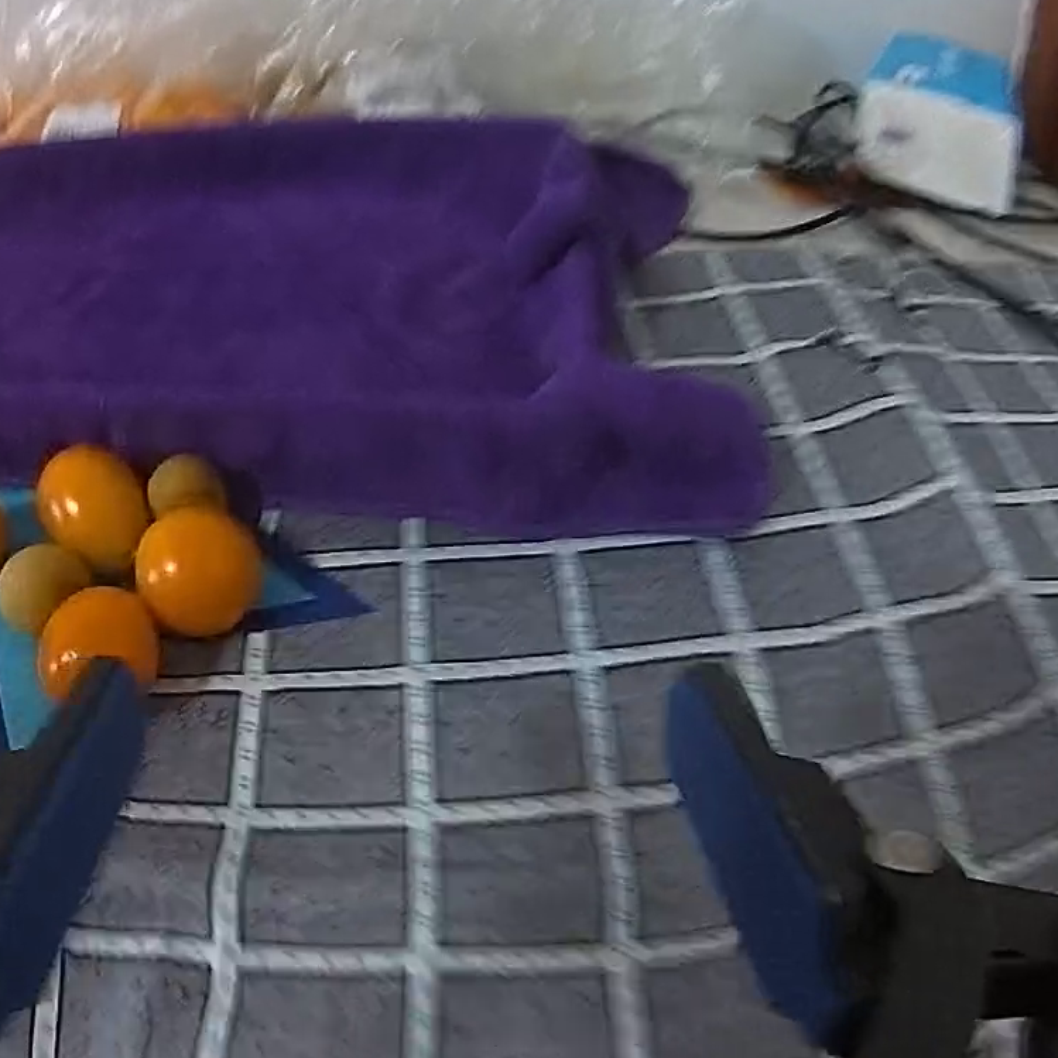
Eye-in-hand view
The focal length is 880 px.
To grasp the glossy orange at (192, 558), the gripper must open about 3.4 centimeters.
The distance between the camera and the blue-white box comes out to 36.2 centimeters.
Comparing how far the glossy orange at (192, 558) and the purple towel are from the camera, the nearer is the glossy orange.
